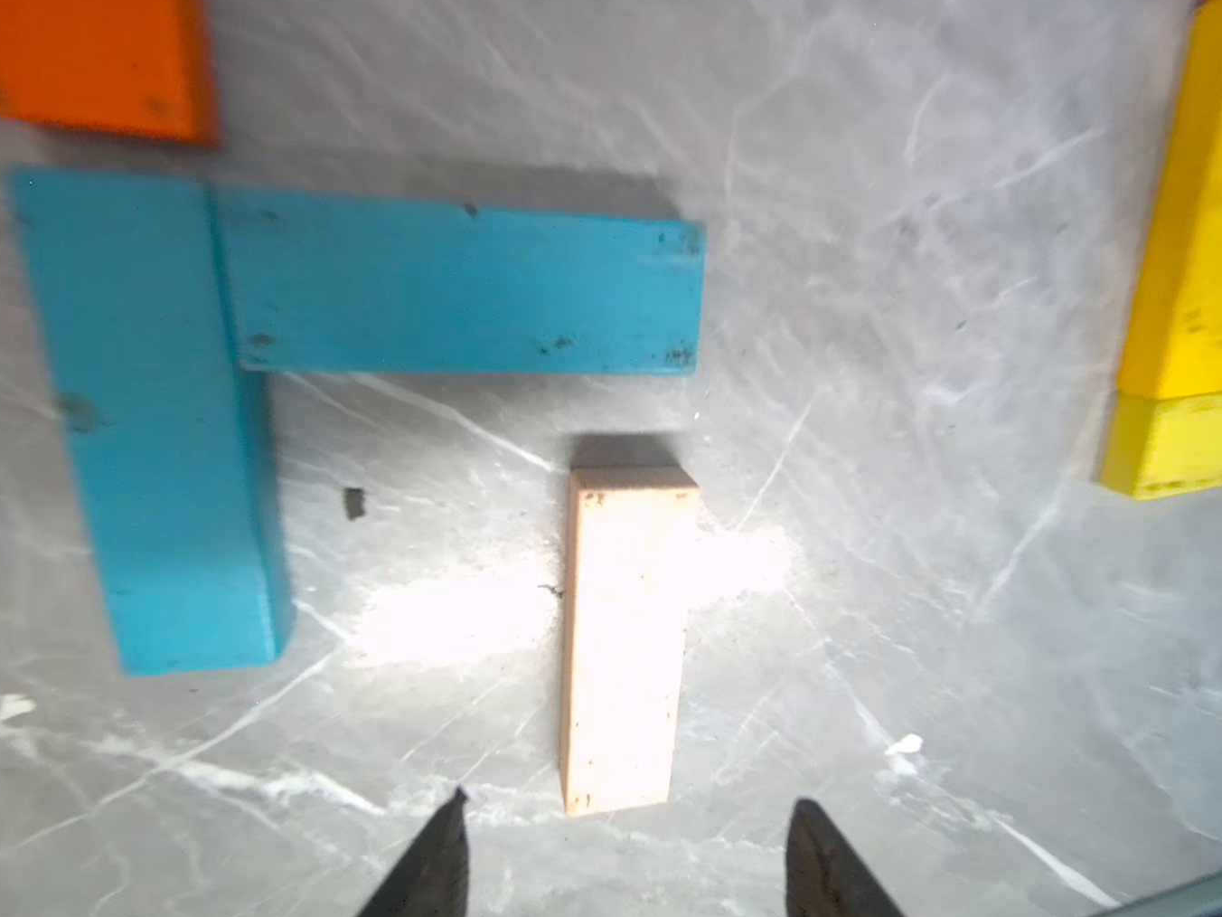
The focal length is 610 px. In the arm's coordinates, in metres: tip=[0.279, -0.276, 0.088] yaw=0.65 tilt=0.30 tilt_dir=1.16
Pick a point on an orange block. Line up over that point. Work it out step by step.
Orange block: pixel (82, 32)
Where the gripper would land: (570, 635)
Gap right in the picture ~ -0.072 m
Gap up in the picture ~ 0.112 m
Picture right, in the arm's axes = (cos(yaw), sin(yaw)) = (cos(0.65), sin(0.65)) = (0.796, 0.605)
Picture up, in the arm's axes = (-sin(yaw), cos(yaw)) = (-0.605, 0.796)
Move = gap right * picture right + gap up * picture up = -0.072 * (0.796, 0.605) + 0.112 * (-0.605, 0.796) = (-0.125, 0.046) m
Target = tip + move = (0.279, -0.276) + (-0.125, 0.046) = (0.154, -0.230) m
Distance to move = sqrt((-0.125)**2 + 0.046**2) = 0.133 m
Lined up before moving (within 0.02 m)? 0.133 >= 0.02, so no
